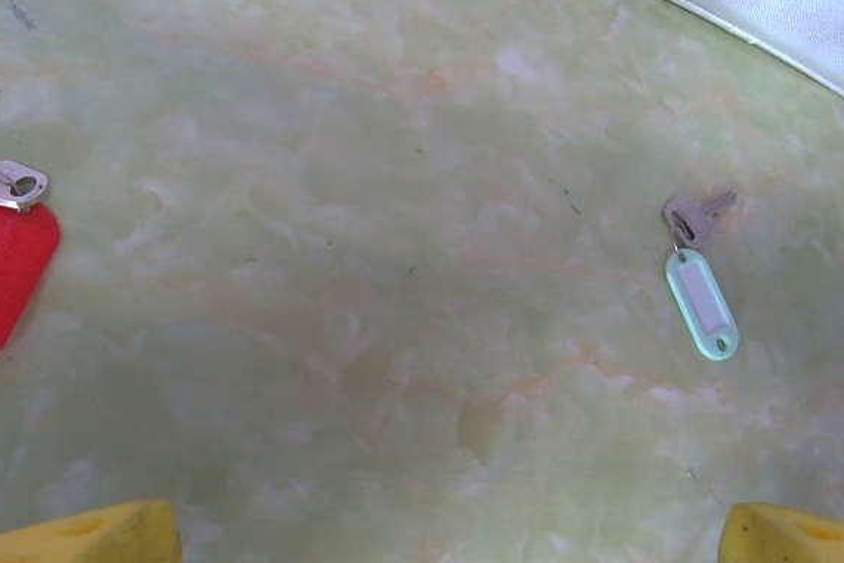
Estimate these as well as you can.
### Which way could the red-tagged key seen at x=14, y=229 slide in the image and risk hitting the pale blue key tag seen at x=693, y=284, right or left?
Right.

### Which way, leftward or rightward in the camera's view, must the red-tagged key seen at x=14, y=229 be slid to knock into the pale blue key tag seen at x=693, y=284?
Rightward.

